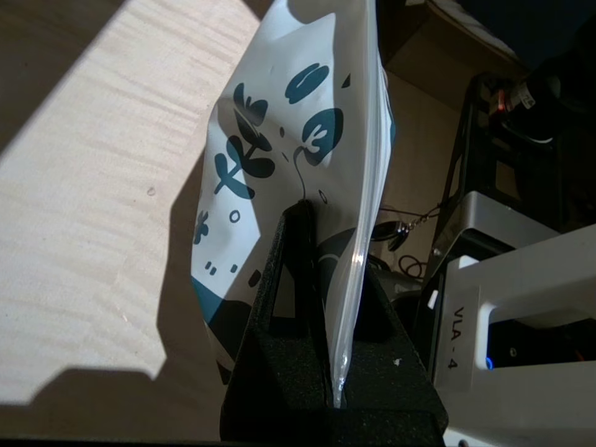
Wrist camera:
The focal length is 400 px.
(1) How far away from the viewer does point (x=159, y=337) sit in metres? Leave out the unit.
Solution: 0.200
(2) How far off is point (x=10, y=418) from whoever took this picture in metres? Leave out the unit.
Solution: 0.162
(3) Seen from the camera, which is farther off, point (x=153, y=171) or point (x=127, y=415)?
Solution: point (x=153, y=171)
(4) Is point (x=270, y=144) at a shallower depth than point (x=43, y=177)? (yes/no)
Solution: yes
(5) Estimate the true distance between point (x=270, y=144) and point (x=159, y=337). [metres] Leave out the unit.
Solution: 0.124
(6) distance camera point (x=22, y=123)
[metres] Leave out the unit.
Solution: 0.207
